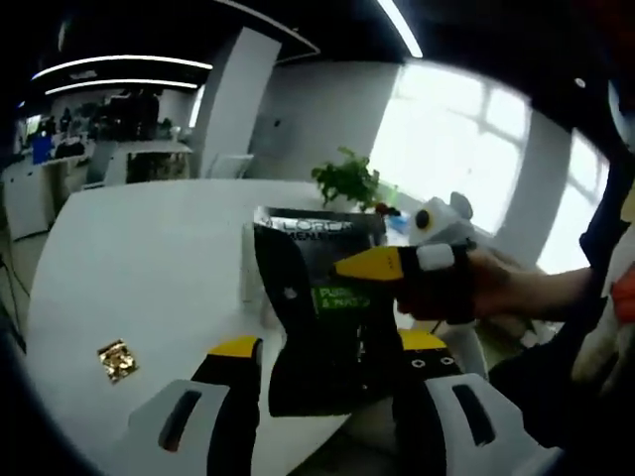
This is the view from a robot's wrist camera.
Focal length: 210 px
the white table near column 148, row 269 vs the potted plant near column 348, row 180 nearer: the white table
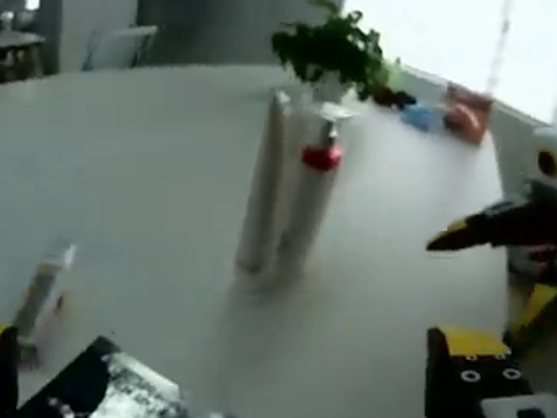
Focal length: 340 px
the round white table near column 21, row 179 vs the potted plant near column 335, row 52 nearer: the round white table
